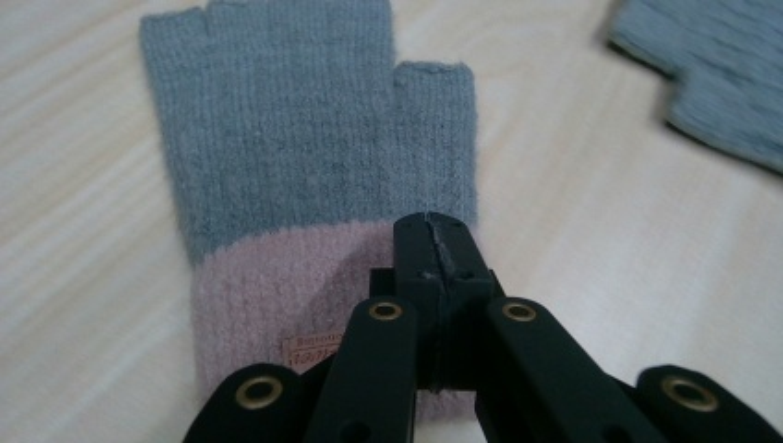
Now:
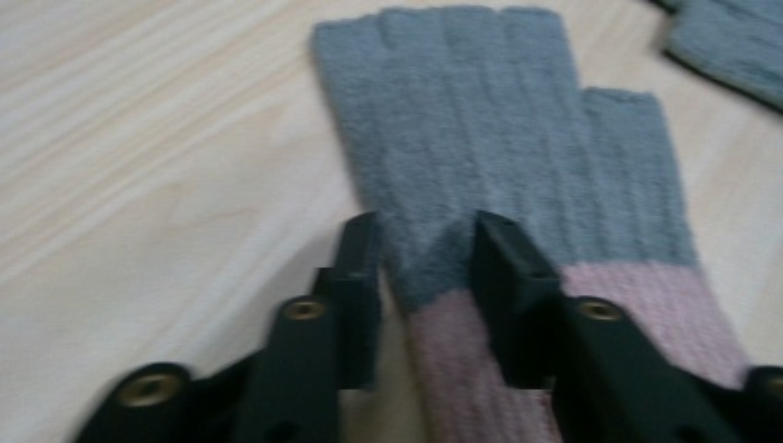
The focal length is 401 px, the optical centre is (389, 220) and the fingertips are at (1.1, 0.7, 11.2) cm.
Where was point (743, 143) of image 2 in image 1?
[755, 216]
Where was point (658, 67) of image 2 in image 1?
[661, 140]
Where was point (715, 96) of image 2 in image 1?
[722, 168]
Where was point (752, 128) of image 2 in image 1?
[762, 198]
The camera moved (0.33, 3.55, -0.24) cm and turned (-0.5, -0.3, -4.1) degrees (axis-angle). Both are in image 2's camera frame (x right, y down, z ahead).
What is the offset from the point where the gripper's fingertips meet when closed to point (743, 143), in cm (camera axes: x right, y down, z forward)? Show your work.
Same point in image 1: (755, 216)
Lens distortion: small
Corrected for the turn = (755, 216) rotated by (0.5, 0.3, 4.1) degrees = (758, 239)
Parallax in y = 239 − 143 = 96 px
Pixels from centre = 239 − 220 = 19 px
Depth = (focal length × move down − pixels from centre × move ahead) / parallax = (401 × 3.55 − 19 × (-0.24)) / 96 = (1423.55 − (-4.56)) / 96 = 1428.11 / 96 = 14.9 cm
Right of the camera = (x − centre x) × depth / focal length = (743 − 389) × 14.9 / 401 = 13.2 cm
Down from the camera = (y − centre y) × depth / focal length = (143 − 220) × 14.9 / 401 = -2.9 cm
From the fingertips = (right, down, depth) − fingertips = (13.2, -2.9, 14.9) − (1.1, 0.7, 11.2) = (12.1, -3.6, 3.7) cm
Is that point where the fingertips would close? no
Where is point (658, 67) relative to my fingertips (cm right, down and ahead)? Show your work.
Same point in image 1: (661, 140)
Lens distortion: small
Corrected for the turn = (661, 140) rotated by (0.5, 0.3, 4.1) degrees = (670, 156)
Parallax in y = 156 − 67 = 89 px
Pixels from centre = 156 − 220 = -64 px
Depth = (focal length × move down − pixels from centre × move ahead) / parallax = (401 × 3.55 − (-64) × (-0.24)) / 89 = (1423.55 − 15.36) / 89 = 1408.19 / 89 = 15.8 cm
Right of the camera = (x − centre x) × depth / focal length = (658 − 389) × 15.8 / 401 = 10.6 cm
Down from the camera = (y − centre y) × depth / focal length = (67 − 220) × 15.8 / 401 = -6.0 cm
From the fingertips = (right, down, depth) − fingertips = (10.6, -6.0, 15.8) − (1.1, 0.7, 11.2) = (9.5, -6.7, 4.6) cm
Is that point where the fingertips would close? no
